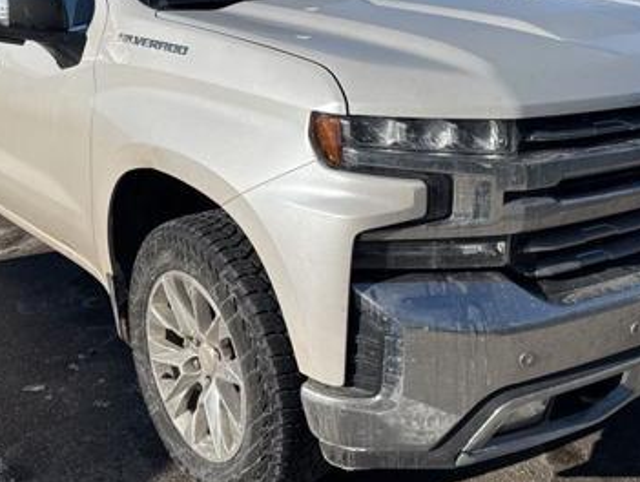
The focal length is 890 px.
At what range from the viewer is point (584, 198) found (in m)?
2.32

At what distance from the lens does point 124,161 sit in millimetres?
2856

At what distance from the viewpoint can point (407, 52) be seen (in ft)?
7.88

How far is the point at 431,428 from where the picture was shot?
2.26 meters

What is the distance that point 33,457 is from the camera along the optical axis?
124 inches

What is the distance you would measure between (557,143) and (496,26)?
0.55m

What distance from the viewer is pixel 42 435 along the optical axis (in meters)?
3.28

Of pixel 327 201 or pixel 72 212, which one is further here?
pixel 72 212

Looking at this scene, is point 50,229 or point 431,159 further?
point 50,229

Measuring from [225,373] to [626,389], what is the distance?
1.10m

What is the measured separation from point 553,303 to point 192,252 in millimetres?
992

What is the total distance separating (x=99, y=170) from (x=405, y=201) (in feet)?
4.26

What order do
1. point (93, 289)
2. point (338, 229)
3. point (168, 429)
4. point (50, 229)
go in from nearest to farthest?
point (338, 229)
point (168, 429)
point (50, 229)
point (93, 289)

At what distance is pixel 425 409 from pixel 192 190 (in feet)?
3.49

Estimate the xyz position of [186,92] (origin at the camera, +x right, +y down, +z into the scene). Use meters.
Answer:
(-0.40, -0.44, 2.61)

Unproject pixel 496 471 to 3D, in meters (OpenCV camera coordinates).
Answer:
(0.58, 0.76, 3.10)

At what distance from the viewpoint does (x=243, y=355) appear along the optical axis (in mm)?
2477

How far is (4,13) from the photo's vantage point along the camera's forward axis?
116 inches

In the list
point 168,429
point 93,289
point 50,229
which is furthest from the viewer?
point 93,289

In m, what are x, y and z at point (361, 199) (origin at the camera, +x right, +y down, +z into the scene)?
(0.10, -0.10, 2.16)

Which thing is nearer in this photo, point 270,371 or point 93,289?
point 270,371

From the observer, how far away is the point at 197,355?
2.78 meters

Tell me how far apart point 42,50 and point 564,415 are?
2.24 m
